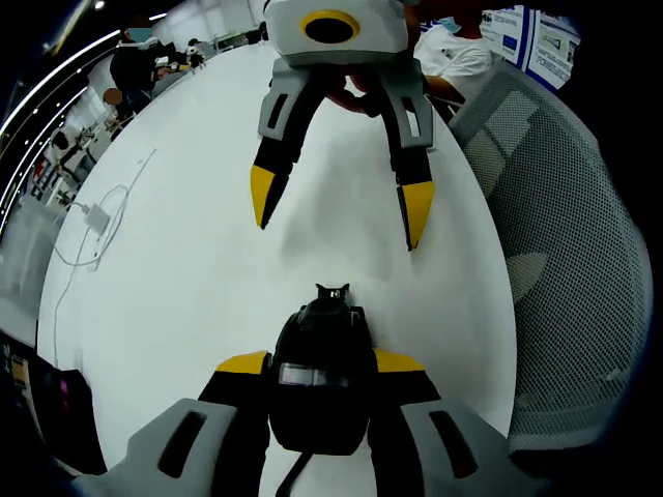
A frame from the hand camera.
[request] distance from the surface at (227, 297) to the tape measure near (322, 374)?
[reply] 5.6 inches
[request] How far is the tape measure near (322, 374) from me, looking through this camera?
[reply] 3.0 inches
[request] So how far away from us is the surface at (468, 231) in this picture?
[reply] 7.4 inches
[request] Looking at this photo, is the surface at (437, 307) or the surface at (454, 227) farther from where the picture was taken?
[reply] the surface at (454, 227)
[request] Measure the surface at (432, 183) to the surface at (437, 307), straight line.
[reply] 4.0 inches
